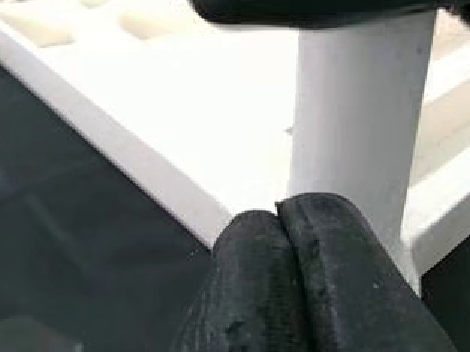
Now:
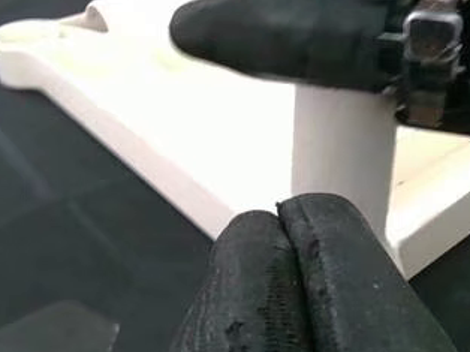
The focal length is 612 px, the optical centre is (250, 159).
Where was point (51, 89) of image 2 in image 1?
[8, 59]
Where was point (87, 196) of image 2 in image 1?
[48, 186]
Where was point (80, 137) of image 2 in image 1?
[41, 115]
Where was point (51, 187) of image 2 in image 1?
[6, 175]
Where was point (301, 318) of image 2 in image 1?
on the gripper
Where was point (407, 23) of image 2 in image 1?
moved
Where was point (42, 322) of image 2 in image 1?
out of view
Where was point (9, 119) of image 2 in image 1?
out of view
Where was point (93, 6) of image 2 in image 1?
out of view
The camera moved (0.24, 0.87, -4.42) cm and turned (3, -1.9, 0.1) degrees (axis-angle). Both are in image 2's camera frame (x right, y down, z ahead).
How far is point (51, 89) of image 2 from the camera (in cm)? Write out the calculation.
In image 1: (8, 59)
Lens distortion: small
Without the rotation = (8, 59) rotated by (-3, 1.9, -0.1) degrees = (33, 93)
Parallax in x = 33 - 51 = -18 px
Pixels from centre = 33 - 250 = -217 px
Depth = (focal length × move right - pixels from centre × move ahead) / parallax = (612 × 0.24 - (-217) × (-4.42)) / (-18) = (146.88 - 959.14) / (-18) = -812.26 / (-18) = 45.1 cm
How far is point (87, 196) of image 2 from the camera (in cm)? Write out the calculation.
In image 1: (48, 186)
Lens distortion: small
Without the rotation = (48, 186) rotated by (-3, 1.9, -0.1) degrees = (70, 218)
Parallax in y = 218 - 196 = 22 px
Pixels from centre = 218 - 159 = 59 px
Depth = (focal length × move down - pixels from centre × move ahead) / parallax = (612 × 0.87 - 59 × (-4.42)) / 22 = (532.44 - (-260.78)) / 22 = 793.22 / 22 = 36.1 cm
